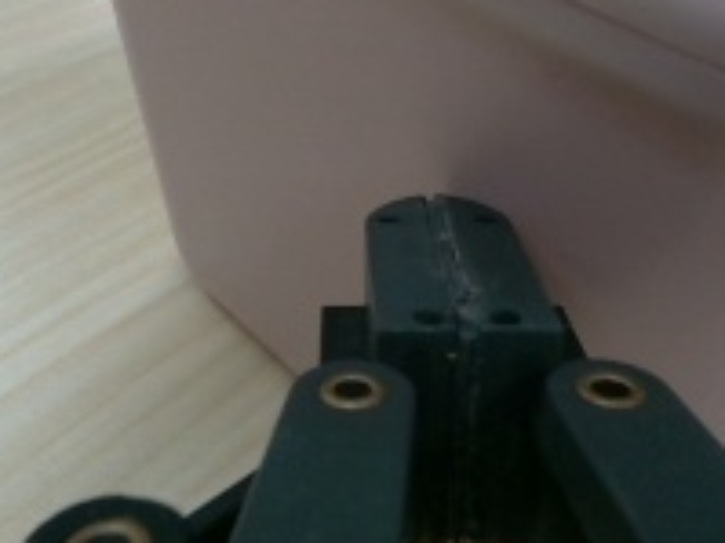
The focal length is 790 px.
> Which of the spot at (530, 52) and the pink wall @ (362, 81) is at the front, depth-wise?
spot at (530, 52)
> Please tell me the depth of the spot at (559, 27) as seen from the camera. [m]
0.076
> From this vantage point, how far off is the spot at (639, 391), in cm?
7.4
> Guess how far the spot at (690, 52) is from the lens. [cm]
6.7
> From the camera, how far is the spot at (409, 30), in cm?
9.1
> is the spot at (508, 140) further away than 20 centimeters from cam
No
